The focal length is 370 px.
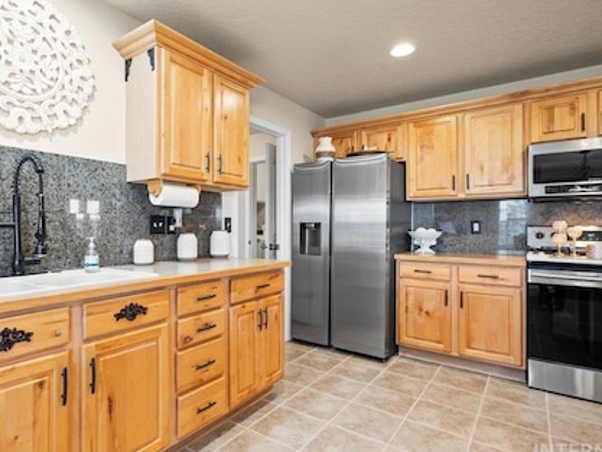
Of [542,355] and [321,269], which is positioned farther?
[321,269]

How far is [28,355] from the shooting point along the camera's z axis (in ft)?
3.71

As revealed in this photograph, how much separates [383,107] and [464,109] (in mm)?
958

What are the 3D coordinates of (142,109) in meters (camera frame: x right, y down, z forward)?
(-0.94, -0.68, 2.03)

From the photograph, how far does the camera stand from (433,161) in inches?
139

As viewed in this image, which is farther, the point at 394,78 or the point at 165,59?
the point at 394,78

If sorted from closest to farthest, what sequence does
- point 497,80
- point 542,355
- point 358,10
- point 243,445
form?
point 243,445, point 358,10, point 542,355, point 497,80

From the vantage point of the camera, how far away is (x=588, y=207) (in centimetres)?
330

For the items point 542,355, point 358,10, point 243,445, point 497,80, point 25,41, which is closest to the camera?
point 25,41

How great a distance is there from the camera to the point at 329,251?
3.52 m

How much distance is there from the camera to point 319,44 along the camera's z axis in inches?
105

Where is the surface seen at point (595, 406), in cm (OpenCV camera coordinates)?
(185, 116, 268)

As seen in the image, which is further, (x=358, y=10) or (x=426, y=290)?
(x=426, y=290)

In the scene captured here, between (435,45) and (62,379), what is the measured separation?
3.03 m

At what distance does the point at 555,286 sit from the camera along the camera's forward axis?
9.32 feet

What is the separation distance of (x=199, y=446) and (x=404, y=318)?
2.09 m

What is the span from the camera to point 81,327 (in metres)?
1.29

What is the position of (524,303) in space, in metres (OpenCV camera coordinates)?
(1.60, 0.57, 2.97)

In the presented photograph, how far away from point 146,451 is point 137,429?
12 centimetres

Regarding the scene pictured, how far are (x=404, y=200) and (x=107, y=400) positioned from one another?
3.01m

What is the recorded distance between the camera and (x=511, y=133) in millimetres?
3280

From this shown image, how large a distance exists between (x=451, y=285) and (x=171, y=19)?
113 inches

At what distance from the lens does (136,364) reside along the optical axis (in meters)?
1.50
